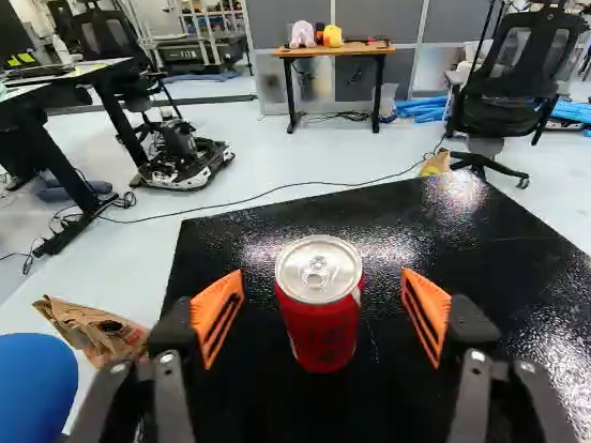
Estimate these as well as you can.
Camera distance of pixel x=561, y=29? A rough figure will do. 41 inches
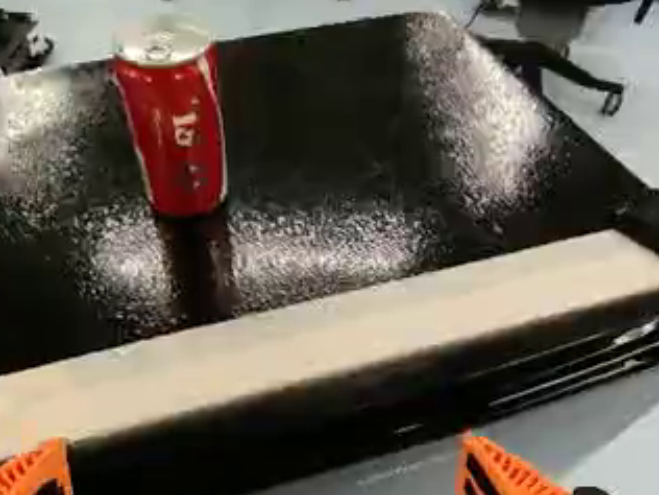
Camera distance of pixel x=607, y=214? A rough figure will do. 15 inches
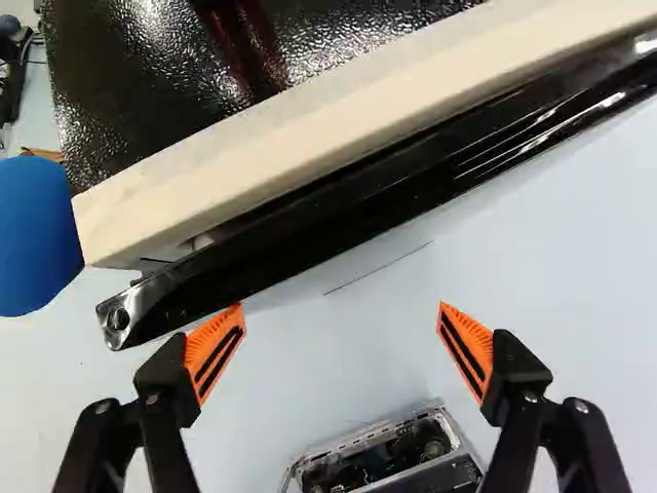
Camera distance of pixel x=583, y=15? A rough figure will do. 5 inches
